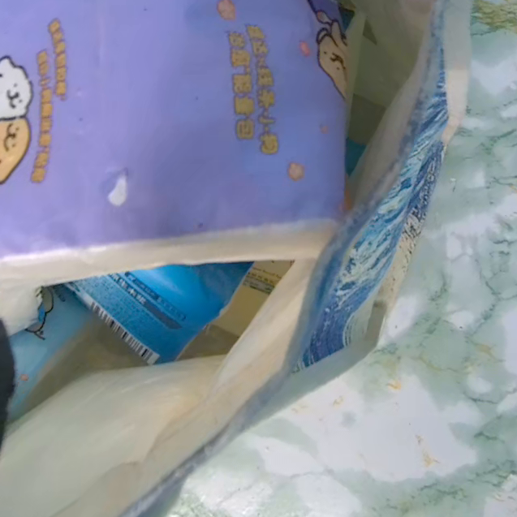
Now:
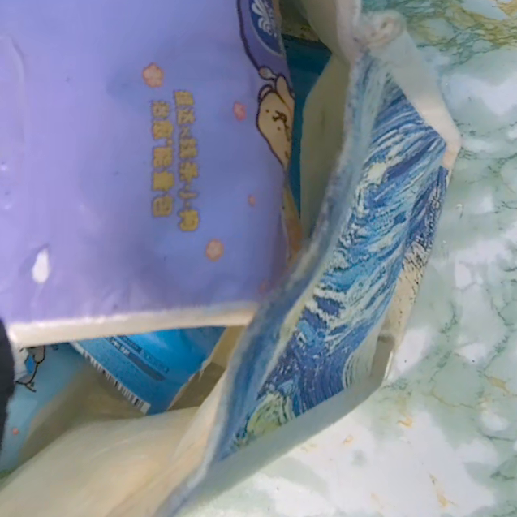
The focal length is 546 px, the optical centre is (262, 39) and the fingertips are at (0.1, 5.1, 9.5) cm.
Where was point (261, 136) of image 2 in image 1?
[325, 73]
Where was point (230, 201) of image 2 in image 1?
[306, 128]
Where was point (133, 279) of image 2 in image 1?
[219, 198]
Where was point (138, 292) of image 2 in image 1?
[224, 210]
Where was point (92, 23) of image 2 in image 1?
out of view
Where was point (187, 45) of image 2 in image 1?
out of view
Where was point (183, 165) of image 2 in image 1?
[261, 93]
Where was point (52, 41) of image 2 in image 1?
out of view
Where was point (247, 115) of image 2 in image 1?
[311, 53]
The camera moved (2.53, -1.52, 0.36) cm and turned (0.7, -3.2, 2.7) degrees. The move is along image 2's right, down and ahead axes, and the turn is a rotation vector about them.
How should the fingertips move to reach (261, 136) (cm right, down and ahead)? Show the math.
Match in image 1: (325, 73)
Lens distortion: small
With the camera's turn undone = (325, 73) rotated by (-0.7, 3.2, -2.7) degrees = (358, 76)
Disparity in x = 358 - 261 = 97 px
Pixels from centre = 358 - 262 = 96 px
Depth = (focal length * move right - pixels from centre * move ahead) / disparity = (546 * 2.53 - 96 * 0.36) / 97 = (1381.38 - 34.56) / 97 = 1346.82 / 97 = 13.9 cm
Right of the camera ≈ 0.0 cm
Down from the camera ≈ 2.3 cm
From the fingertips = (right, down, depth) - fingertips = (0.0, 2.3, 13.9) - (0.1, 5.1, 9.5) = (-0.1, -2.8, 4.4) cm
Is that point where the fingertips would close? no
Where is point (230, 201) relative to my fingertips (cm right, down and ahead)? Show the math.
Match in image 1: (306, 128)
Lens distortion: small
With the camera's turn undone = (306, 128) rotated by (-0.7, 3.2, -2.7) degrees = (341, 133)
Disparity in x = 341 - 230 = 111 px
Pixels from centre = 341 - 262 = 79 px
Depth = (focal length * move right - pixels from centre * move ahead) / disparity = (546 * 2.53 - 79 * 0.36) / 111 = (1381.38 - 28.44) / 111 = 1352.94 / 111 = 12.2 cm
Right of the camera ≈ -0.7 cm
Down from the camera ≈ 3.4 cm
From the fingertips = (right, down, depth) - fingertips = (-0.7, 3.4, 12.2) - (0.1, 5.1, 9.5) = (-0.8, -1.7, 2.7) cm
Is that point where the fingertips would close? no
